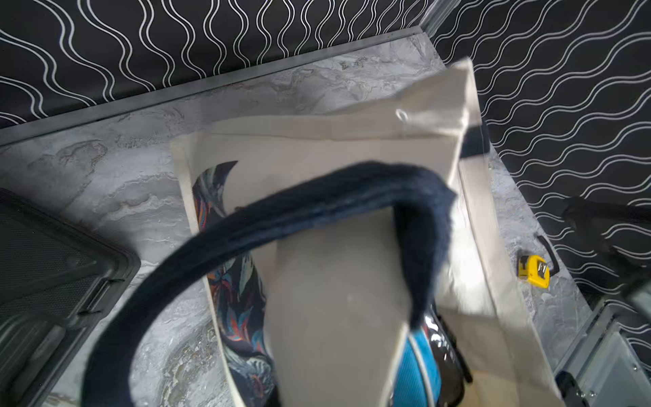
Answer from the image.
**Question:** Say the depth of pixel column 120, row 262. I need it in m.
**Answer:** 0.245m

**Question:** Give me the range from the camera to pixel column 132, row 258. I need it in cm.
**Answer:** 26.6cm

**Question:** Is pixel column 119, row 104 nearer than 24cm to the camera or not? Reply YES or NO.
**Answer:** NO

